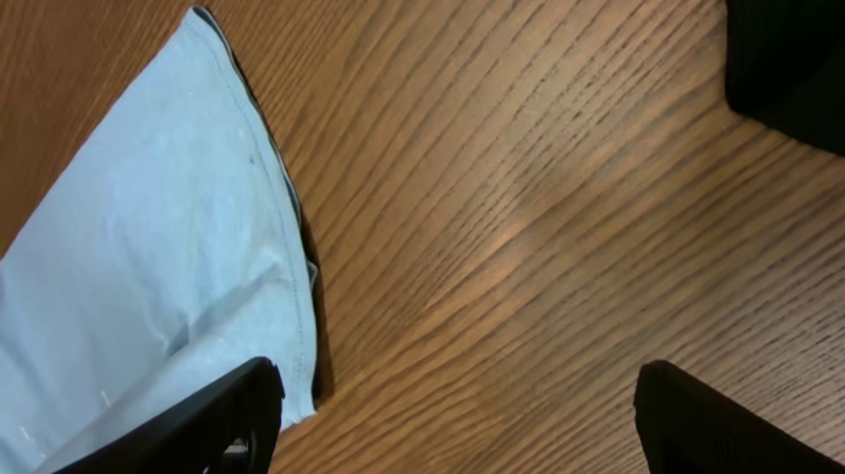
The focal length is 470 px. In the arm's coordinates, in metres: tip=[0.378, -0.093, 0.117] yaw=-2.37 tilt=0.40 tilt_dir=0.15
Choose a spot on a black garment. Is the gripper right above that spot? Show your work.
Black garment: at (825, 10)
Going straight down, the gripper lands at: (548, 238)
Gap right in the picture ≈ 0.091 m
Gap up in the picture ≈ 0.090 m
Picture right, in the arm's axes = (cos(yaw), sin(yaw)) = (cos(-2.37), sin(-2.37)) = (-0.717, -0.697)
Picture up, in the arm's axes = (-sin(yaw), cos(yaw)) = (0.697, -0.717)
Move = gap right * picture right + gap up * picture up = 0.091 * (-0.717, -0.697) + 0.090 * (0.697, -0.717) = (-0.003, -0.128) m
Target = tip + move = (0.378, -0.093) + (-0.003, -0.128) = (0.375, -0.221) m
Length of the move = sqrt((-0.003)^2 + (-0.128)^2) = 0.128 m
Lined up (within 0.02 m)? 0.128 >= 0.02, so no
